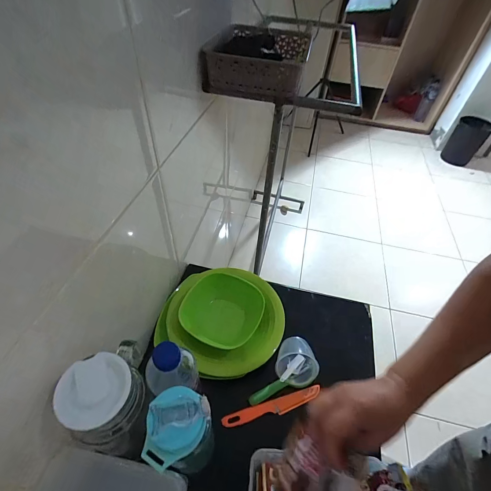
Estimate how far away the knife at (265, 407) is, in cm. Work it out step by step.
Edge pixels: (222, 425), (319, 393)
Physical size across the line of sight ≈ 17.8 cm
Size in pixels = sqrt((319 - 222)^2 + (425 - 393)^2) = 102 px
Focal length ≈ 280 px
Distance = focal length * physical size / size in pixels = 280 * 17.8 / 102 = 48.9 cm
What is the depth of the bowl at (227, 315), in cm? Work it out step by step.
Edge pixels: (187, 292), (256, 330)
Physical size across the line of sight ≈ 15.9 cm
Size in pixels = sqrt((256 - 187)^2 + (330 - 292)^2) = 79 px
Distance = focal length * physical size / size in pixels = 280 * 15.9 / 79 = 56.4 cm
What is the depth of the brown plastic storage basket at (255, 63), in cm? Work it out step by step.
Edge pixels: (199, 63), (306, 63)
Physical size across the line of sight ≈ 22.2 cm
Size in pixels = 306 - 199 = 107 px
Distance = focal length * physical size / size in pixels = 280 * 22.2 / 107 = 58.1 cm
